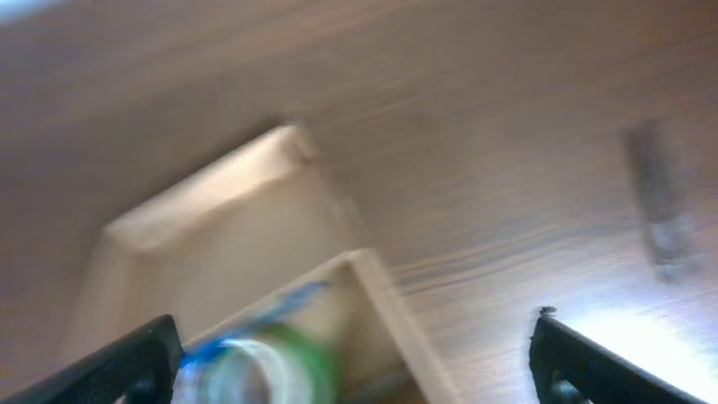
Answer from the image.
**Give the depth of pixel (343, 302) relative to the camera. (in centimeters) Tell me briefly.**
The photo places pixel (343, 302) at a depth of 34.1 centimetres.

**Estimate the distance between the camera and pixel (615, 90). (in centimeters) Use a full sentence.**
From the look of it, pixel (615, 90) is 33.8 centimetres from the camera.

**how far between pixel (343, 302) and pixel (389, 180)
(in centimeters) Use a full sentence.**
A string stretched from pixel (343, 302) to pixel (389, 180) would measure 12.3 centimetres.

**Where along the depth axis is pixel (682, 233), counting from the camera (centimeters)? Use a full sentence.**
From the viewpoint of this photo, pixel (682, 233) is 32.1 centimetres away.

